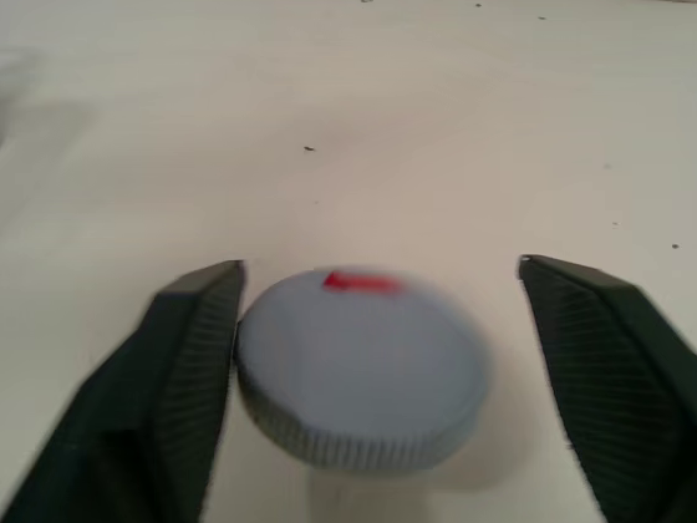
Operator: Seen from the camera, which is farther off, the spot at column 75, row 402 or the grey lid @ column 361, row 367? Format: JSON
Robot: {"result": "grey lid @ column 361, row 367"}
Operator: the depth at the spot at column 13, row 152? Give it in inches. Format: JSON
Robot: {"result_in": 8.6}
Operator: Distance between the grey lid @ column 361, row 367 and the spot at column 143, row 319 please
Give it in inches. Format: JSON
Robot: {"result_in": 1.4}
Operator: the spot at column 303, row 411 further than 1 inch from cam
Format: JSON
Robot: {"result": true}
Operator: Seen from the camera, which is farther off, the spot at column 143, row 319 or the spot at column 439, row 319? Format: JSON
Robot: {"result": "spot at column 439, row 319"}
